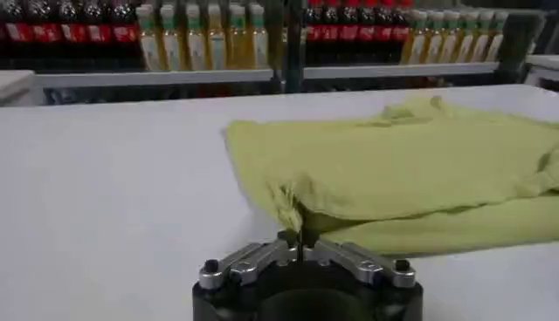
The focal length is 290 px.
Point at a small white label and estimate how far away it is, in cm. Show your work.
Position in the image: (195, 39)
Endpoints: (194, 34), (198, 69)
Size in pixels = sqrt((198 - 194)^2 + (69 - 34)^2) = 35 px
True size ≈ 11.3 cm
Depth = focal length * true size / size in pixels = 290 * 11.3 / 35 = 93.6 cm
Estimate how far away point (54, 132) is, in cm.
40.2
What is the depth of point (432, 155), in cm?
35.2
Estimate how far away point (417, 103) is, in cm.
53.4
